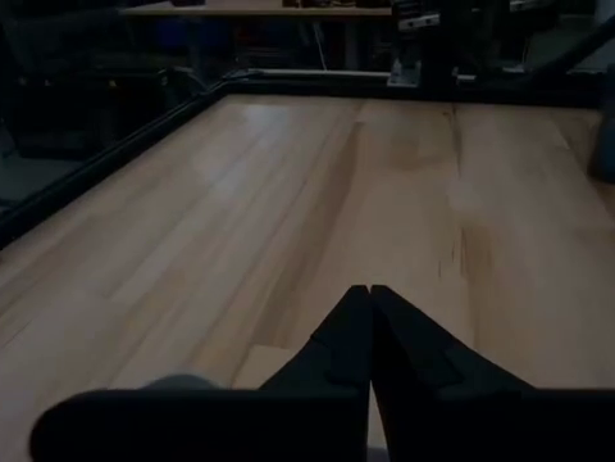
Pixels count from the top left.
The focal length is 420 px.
Camera-to-surface at <7, 275> range in inches? Round it.
Looks like 14 inches.
Of the surface at <196, 221> and the surface at <217, 325>, which lies nearer to the camera?
Closer: the surface at <217, 325>
The surface at <490, 36> or the surface at <112, 59>, farther from camera?
The surface at <112, 59>, by depth.
Is it more than 11 inches from the camera to the surface at <374, 438>? True or false?
False.
What depth would a depth sensor at the camera report for the surface at <223, 116> in inches? Round it.
That's 26 inches.
